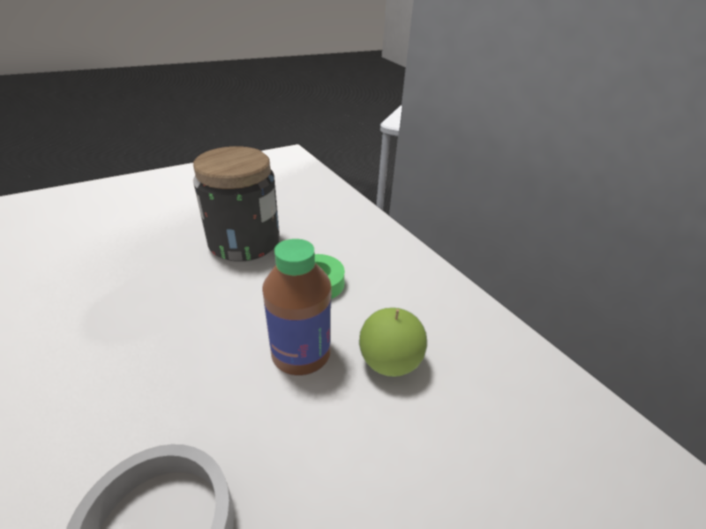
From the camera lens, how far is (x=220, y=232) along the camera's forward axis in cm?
44.1

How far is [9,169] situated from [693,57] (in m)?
2.68

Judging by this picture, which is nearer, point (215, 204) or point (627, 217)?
point (215, 204)

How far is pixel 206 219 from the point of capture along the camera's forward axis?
0.44m

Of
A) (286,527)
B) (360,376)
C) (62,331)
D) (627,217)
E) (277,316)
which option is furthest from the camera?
(627,217)

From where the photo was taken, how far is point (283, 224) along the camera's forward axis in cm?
54.2

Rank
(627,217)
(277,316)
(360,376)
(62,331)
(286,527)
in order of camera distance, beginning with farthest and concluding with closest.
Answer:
(627,217), (62,331), (360,376), (277,316), (286,527)

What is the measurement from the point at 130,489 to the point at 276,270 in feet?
0.58

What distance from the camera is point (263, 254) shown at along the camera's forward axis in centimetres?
47.2

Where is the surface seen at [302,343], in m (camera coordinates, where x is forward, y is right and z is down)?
(0.321, -0.042, 0.065)

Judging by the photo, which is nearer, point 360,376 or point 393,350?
point 393,350

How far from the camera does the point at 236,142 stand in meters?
2.44

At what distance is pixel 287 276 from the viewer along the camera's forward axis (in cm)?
29.5

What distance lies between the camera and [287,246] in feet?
0.98

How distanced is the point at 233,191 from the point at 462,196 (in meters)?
0.52

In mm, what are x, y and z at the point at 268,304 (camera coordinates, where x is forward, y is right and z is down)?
(305, -66, 31)

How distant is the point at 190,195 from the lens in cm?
59.6

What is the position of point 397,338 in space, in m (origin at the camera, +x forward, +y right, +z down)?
(0.318, 0.036, 0.060)

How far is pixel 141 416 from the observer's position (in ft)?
1.02

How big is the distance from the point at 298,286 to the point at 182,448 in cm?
13.6

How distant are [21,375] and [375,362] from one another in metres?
0.30

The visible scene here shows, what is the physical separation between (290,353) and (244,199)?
0.18m
